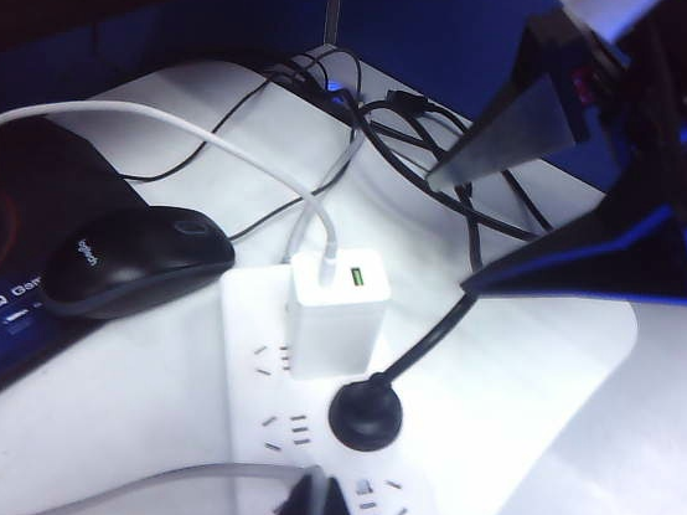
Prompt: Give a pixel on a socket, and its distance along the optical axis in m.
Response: (246, 335), 0.32 m

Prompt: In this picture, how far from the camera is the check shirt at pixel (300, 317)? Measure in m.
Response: The camera can't see the check shirt from here.

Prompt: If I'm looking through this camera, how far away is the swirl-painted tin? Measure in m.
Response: This photo doesn't show any swirl-painted tin.

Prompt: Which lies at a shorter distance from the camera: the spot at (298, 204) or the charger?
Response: I'd say the charger.

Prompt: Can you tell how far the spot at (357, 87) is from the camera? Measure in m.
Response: 0.66 m, roughly.

